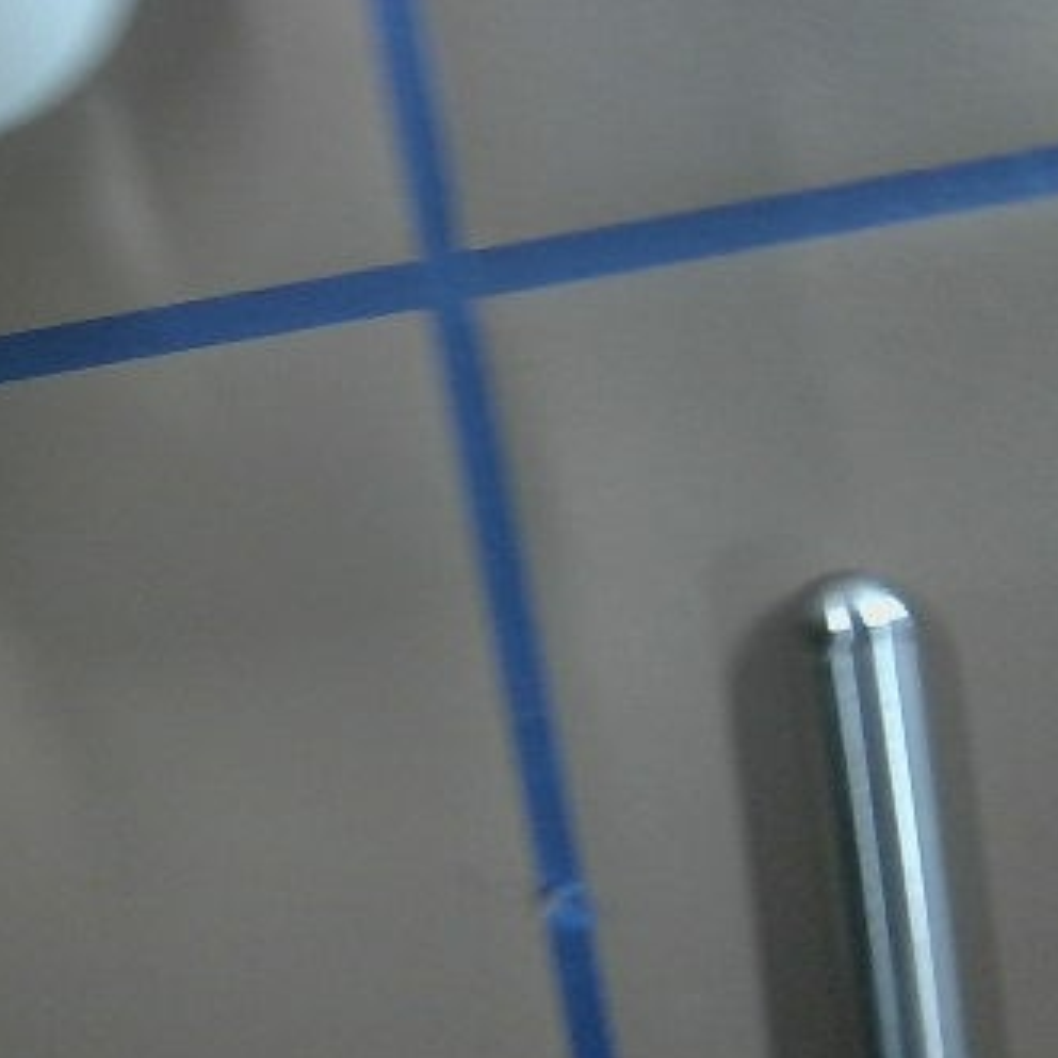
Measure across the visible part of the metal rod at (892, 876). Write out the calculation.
Real size ≈ 1.8 cm
Edge pixels: (861, 881), (946, 869)
Apparent size = √((946 - 861)² + (881 - 869)²) = 86 px
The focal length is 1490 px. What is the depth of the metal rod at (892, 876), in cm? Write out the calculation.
Depth = focal length · real size / apparent size = 1490 · 1.8 / 86 = 31.2 cm
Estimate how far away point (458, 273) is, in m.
0.304
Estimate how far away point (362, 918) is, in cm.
31.8
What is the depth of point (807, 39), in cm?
29.7
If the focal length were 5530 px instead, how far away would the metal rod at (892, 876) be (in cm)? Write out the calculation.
Depth = focal length · real size / apparent size = 5530 · 1.8 / 86 = 115.7 cm
